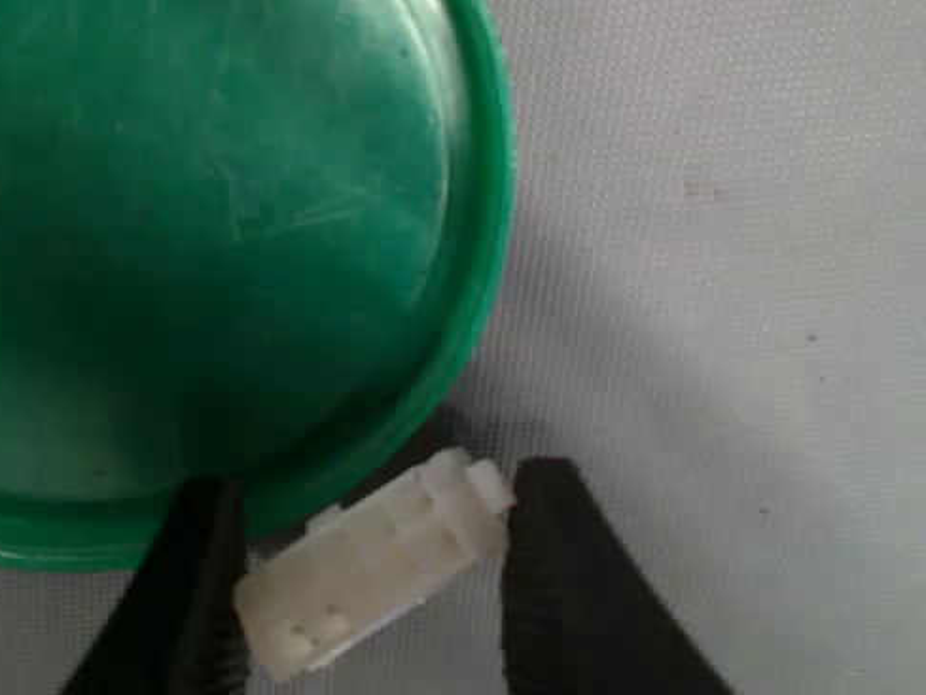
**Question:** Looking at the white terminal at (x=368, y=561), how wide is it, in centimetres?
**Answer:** 1.0 cm

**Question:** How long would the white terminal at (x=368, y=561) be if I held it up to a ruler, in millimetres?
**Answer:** 27 mm

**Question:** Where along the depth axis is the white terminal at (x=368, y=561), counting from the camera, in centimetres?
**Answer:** 10.6 cm

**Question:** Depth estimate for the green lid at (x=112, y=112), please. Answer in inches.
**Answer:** 4.1 in

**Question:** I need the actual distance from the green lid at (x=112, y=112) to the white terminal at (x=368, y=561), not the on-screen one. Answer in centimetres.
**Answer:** 4.7 cm

